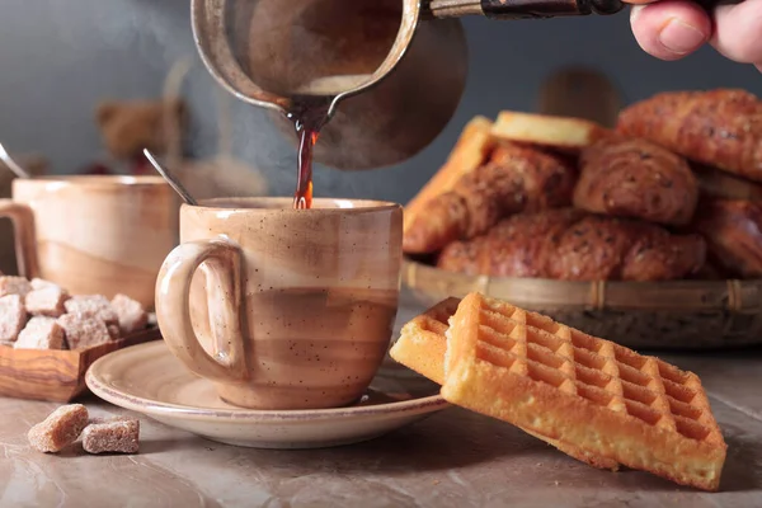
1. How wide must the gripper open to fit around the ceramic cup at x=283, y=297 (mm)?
Around 97 millimetres.
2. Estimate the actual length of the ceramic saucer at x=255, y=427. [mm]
Around 140 millimetres.
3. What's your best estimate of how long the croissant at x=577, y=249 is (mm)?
Around 138 millimetres.
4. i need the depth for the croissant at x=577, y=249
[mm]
Around 770 millimetres.
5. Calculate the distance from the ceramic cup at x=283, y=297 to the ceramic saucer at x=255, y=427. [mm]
Around 56 millimetres.
